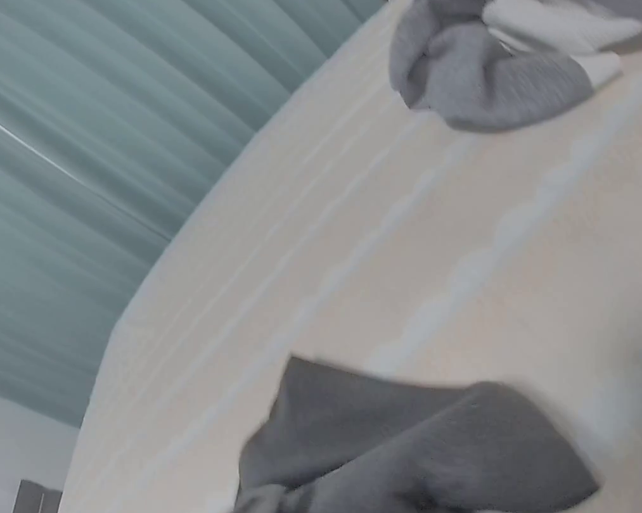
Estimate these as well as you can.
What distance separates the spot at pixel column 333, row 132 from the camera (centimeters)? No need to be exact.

40

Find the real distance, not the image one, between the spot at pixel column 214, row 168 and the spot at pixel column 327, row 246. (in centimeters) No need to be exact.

122

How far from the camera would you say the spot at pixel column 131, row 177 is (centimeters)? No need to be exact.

125

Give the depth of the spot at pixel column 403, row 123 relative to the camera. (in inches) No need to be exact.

11

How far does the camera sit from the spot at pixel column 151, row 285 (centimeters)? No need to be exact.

88

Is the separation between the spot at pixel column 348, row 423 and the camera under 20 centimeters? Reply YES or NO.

YES

